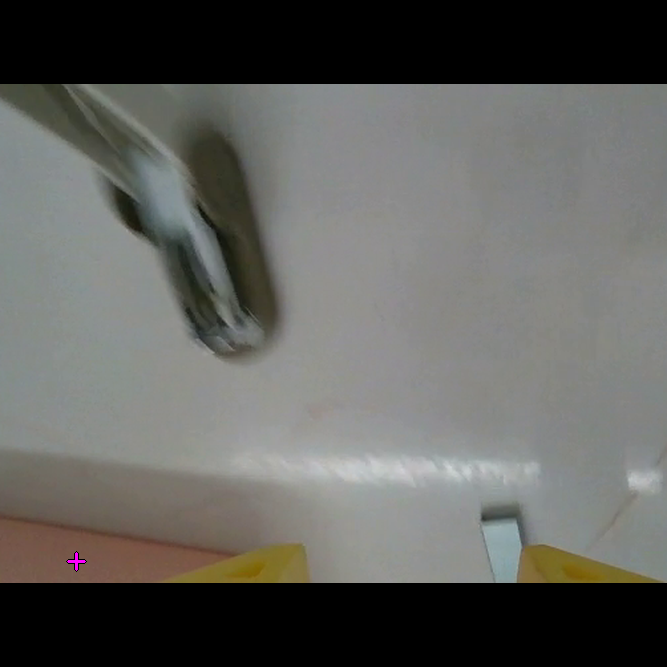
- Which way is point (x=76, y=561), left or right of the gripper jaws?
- Left, no doubt.
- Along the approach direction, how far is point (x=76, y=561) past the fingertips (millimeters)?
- About 67 millimeters along the axis.
